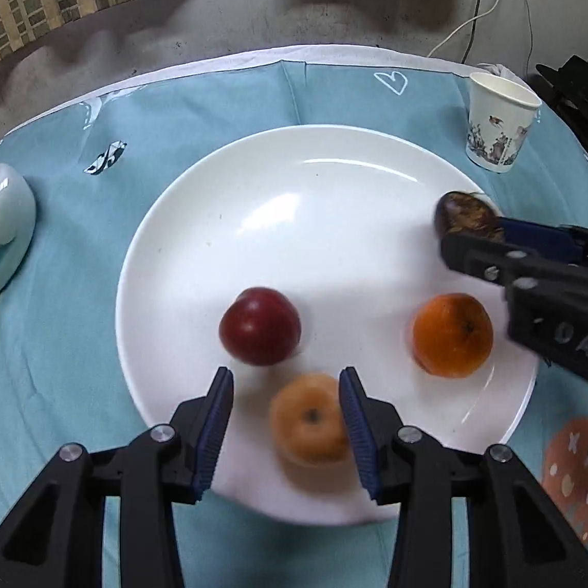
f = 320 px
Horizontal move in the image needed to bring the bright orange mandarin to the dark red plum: left.
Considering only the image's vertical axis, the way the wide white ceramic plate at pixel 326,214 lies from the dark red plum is up.
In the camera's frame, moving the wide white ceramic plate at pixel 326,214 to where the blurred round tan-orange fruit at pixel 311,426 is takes 17 mm left, 108 mm down and 86 mm back.
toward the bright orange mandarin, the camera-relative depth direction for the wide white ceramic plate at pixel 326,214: closer
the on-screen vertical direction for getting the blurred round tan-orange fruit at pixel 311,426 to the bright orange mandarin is up
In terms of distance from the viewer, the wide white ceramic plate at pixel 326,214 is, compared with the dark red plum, farther.
